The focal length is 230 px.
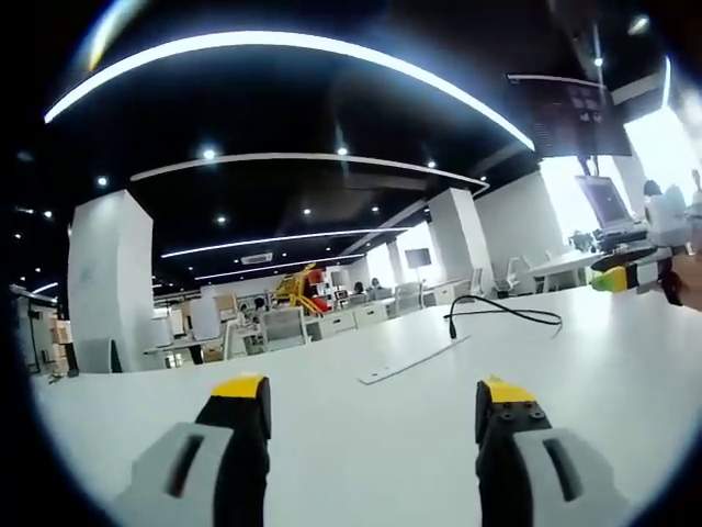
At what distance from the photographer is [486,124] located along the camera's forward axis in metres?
2.61

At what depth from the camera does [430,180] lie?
4.30m

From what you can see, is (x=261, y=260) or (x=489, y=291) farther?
(x=261, y=260)

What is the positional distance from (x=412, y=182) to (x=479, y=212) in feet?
7.30

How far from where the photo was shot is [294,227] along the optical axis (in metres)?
5.13

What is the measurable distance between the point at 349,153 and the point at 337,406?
3392 millimetres

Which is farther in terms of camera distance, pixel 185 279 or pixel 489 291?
pixel 185 279

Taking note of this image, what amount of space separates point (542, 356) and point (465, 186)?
17.167 feet

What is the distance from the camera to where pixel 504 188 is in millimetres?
4509

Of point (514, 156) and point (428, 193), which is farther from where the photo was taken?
point (428, 193)

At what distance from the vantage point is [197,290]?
16.760 ft

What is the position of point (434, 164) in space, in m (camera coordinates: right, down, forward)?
(1.182, -1.869, 3.698)

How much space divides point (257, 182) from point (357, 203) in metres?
2.20

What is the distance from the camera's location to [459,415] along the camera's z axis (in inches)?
8.47

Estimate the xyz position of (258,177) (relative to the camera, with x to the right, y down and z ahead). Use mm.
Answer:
(-1641, -1373, 2980)

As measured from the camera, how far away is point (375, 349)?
62.8cm

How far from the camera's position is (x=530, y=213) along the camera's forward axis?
4015mm

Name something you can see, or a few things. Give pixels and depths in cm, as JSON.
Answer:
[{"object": "strip", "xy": [411, 360], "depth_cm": 45.7}]
